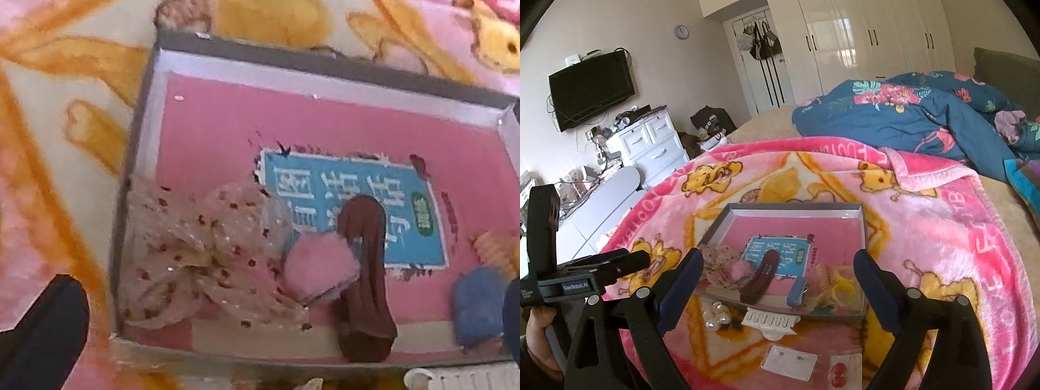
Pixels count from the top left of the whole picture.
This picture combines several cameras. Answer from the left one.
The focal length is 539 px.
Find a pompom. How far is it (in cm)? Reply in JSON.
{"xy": [320, 268], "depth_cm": 27.6}
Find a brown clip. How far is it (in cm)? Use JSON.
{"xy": [366, 281], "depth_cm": 30.5}
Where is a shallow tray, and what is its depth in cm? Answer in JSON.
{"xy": [137, 185], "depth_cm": 26.6}
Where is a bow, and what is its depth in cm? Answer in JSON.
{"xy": [198, 255], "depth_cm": 26.3}
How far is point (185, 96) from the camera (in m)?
0.377
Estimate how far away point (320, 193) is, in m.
0.346
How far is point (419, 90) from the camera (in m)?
0.425
